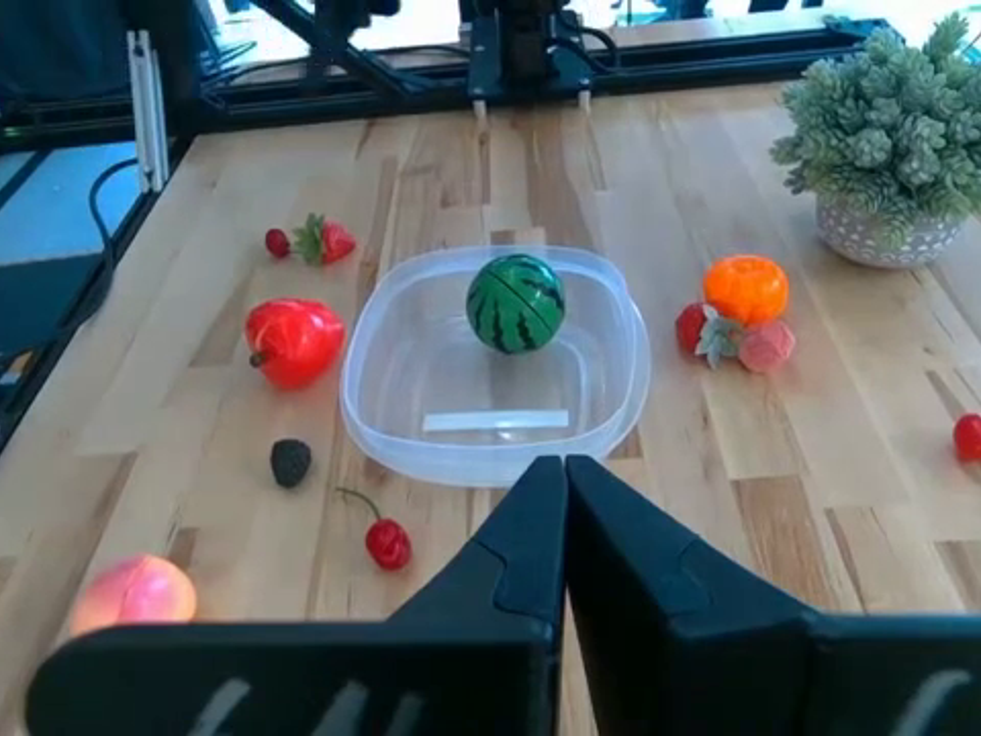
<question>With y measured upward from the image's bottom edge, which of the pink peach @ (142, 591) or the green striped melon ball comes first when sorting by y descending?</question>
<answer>The green striped melon ball</answer>
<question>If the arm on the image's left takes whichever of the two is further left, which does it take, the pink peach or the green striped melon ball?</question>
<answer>The pink peach</answer>
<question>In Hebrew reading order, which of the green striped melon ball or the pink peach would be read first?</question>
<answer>The green striped melon ball</answer>
